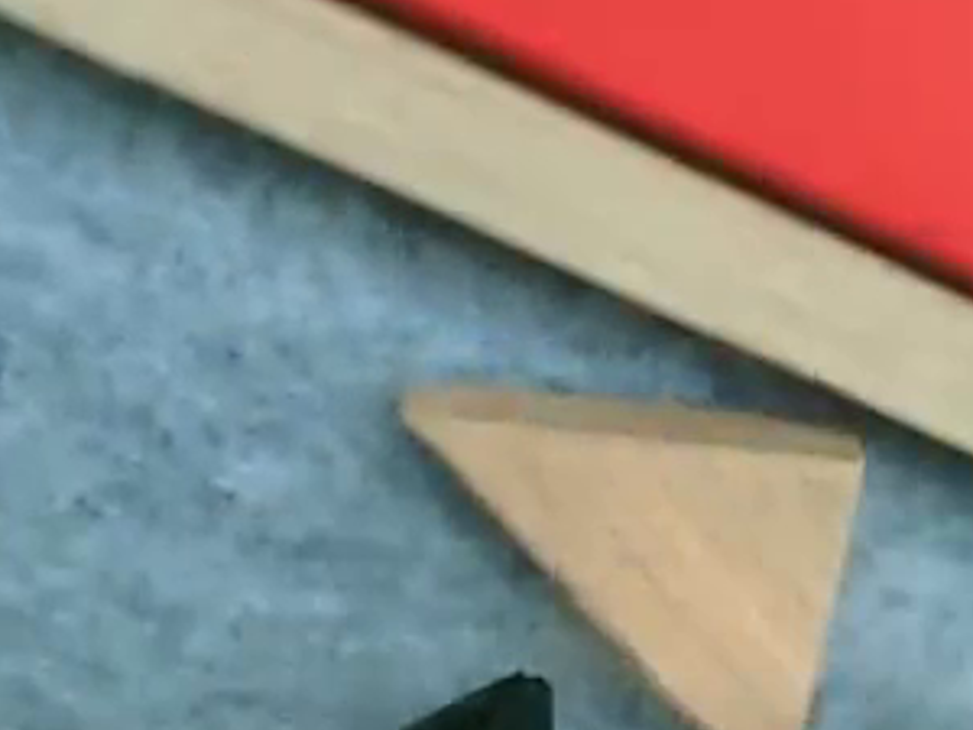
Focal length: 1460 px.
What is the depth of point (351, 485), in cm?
11.8
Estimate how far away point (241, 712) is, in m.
0.128
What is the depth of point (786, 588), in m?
0.112
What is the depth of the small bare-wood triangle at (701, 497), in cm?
11.4
